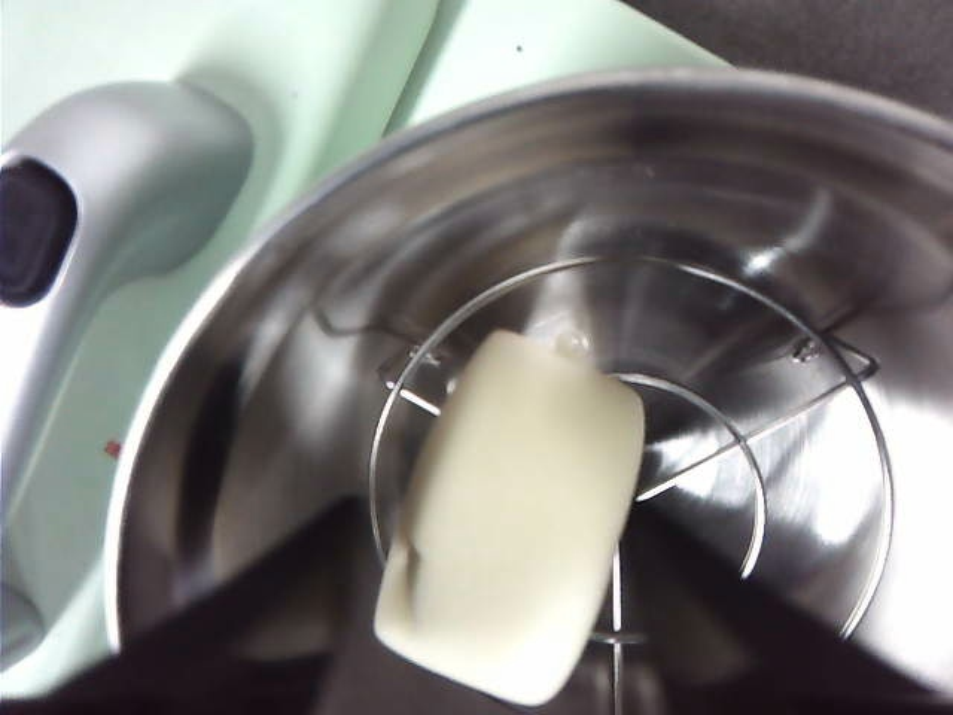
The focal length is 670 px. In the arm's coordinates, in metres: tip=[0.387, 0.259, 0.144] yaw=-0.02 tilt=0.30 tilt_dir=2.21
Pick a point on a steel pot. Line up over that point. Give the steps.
Steel pot: at (270, 343)
Where the gripper would land: (493, 516)
Offset right in the picture ≈ -0.032 m
Offset up in the picture ≈ 0.033 m
Picture right, in the arm's axes = (cos(yaw), sin(yaw)) = (cos(-0.02), sin(-0.02)) = (1.000, -0.020)
Picture up, in the arm's axes = (-sin(yaw), cos(yaw)) = (0.020, 1.000)
Move = offset right × picture right + offset up × picture up = -0.032 × (1.000, -0.020) + 0.033 × (0.020, 1.000) = (-0.031, 0.034) m
New position = tip + move = (0.387, 0.259) + (-0.031, 0.034) = (0.356, 0.293) m
Distance to move = √((-0.031)² + 0.034²) = 0.046 m
Lined up to begin with (within 0.02 m)? 0.046 ≥ 0.02, so no
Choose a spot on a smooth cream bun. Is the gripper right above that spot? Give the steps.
Smooth cream bun: at (514, 508)
Where the gripper would land: (493, 516)
Offset right in the picture ≈ 0.007 m
Offset up in the picture ≈ 0.008 m
Picture right, in the arm's axes = (cos(yaw), sin(yaw)) = (cos(-0.02), sin(-0.02)) = (1.000, -0.020)
Picture up, in the arm's axes = (-sin(yaw), cos(yaw)) = (0.020, 1.000)
Move = offset right × picture right + offset up × picture up = 0.007 × (1.000, -0.020) + 0.008 × (0.020, 1.000) = (0.007, 0.008) m
New position = tip + move = (0.387, 0.259) + (0.007, 0.008) = (0.394, 0.267) m
Distance to move = √(0.007² + 0.008²) = 0.011 m
Lined up (within 0.02 m)? 0.011 < 0.02, so yes
